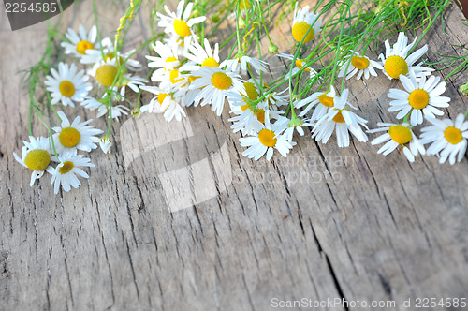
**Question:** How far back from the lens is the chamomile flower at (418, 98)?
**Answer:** 27.9 cm from the camera.

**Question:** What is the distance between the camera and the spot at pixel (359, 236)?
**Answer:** The depth is 26.4 cm.

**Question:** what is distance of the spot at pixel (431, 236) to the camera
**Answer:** 25.7 cm, roughly.

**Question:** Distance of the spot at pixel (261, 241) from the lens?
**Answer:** About 27.2 cm from the camera.

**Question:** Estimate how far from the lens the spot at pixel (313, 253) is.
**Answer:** Estimated at 26.5 cm.

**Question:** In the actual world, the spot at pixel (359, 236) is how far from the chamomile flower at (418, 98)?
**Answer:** It comes to 6.5 cm.

